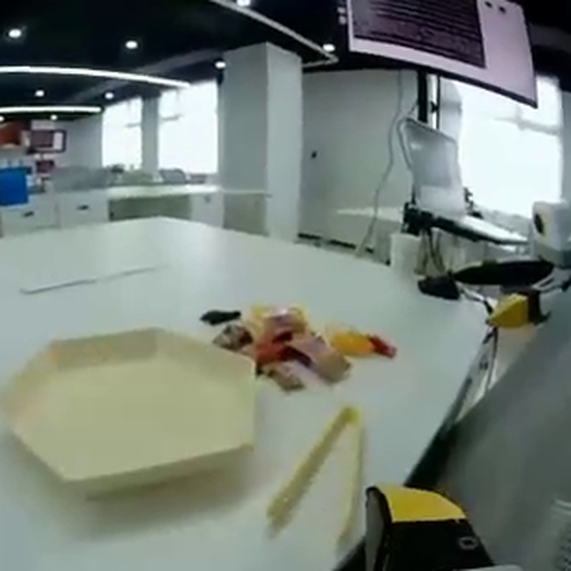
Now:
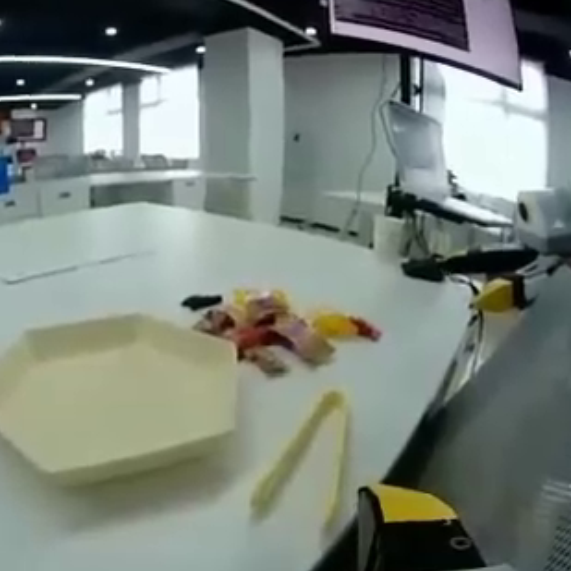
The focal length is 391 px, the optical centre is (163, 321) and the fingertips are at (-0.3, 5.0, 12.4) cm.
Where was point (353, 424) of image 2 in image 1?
[368, 440]
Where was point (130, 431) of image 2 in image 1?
[149, 442]
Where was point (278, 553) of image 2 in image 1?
[292, 564]
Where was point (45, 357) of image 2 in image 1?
[67, 368]
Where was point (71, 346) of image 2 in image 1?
[92, 358]
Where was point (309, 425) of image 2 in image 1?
[325, 441]
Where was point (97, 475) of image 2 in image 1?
[115, 485]
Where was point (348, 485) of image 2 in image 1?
[362, 500]
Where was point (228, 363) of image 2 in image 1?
[246, 378]
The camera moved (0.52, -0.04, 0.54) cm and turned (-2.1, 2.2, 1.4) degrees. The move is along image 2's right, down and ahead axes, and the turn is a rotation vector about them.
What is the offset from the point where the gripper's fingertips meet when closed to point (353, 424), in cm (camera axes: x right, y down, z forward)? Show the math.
Same point in image 1: (368, 440)
Lens distortion: too large to triangulate
Depth by eye ≈ 28.0 cm
Right of the camera ≈ 15.3 cm
Down from the camera ≈ 8.2 cm
Offset = (right, down, depth) - fingertips = (15.3, 8.2, 28.0) - (-0.3, 5.0, 12.4) = (15.6, 3.2, 15.6) cm
Is that point where the fingertips would close? no
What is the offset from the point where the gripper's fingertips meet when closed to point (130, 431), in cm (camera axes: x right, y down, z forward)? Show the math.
Same point in image 1: (149, 442)
Lens distortion: small
Corrected for the turn = (149, 442) rotated by (2.1, -2.2, -1.4) degrees = (137, 427)
Parallax in x = 137 - 130 = 7 px, too small to triangulate
Depth by eye ≈ 27.7 cm
Right of the camera ≈ -2.4 cm
Down from the camera ≈ 8.0 cm
Offset = (right, down, depth) - fingertips = (-2.4, 8.0, 27.7) - (-0.3, 5.0, 12.4) = (-2.1, 3.0, 15.3) cm
Is that point where the fingertips would close? no
